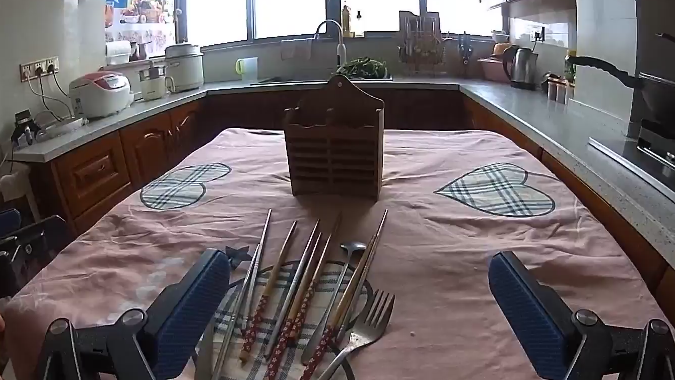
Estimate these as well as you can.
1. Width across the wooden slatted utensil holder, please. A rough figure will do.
roughly 0.15 m
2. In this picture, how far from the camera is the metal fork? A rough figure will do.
roughly 0.24 m
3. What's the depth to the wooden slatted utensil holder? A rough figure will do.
roughly 0.46 m
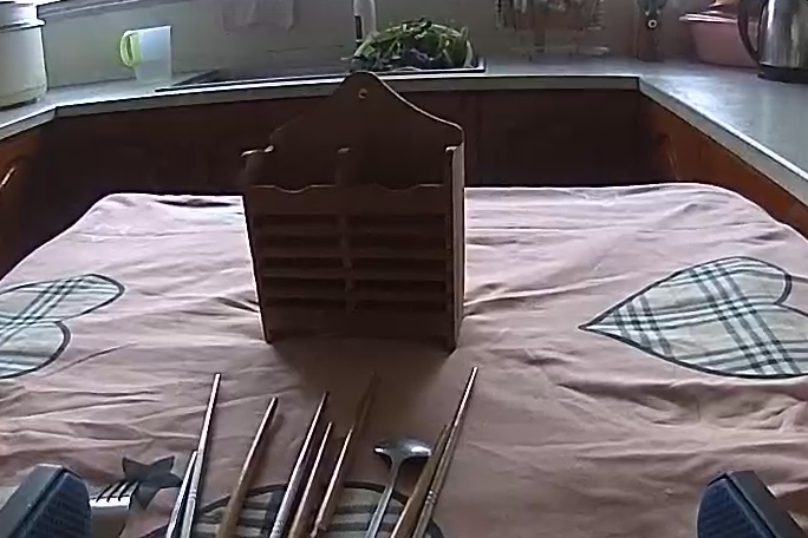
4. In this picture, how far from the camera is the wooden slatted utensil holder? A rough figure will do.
roughly 0.48 m
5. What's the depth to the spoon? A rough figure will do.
roughly 0.38 m
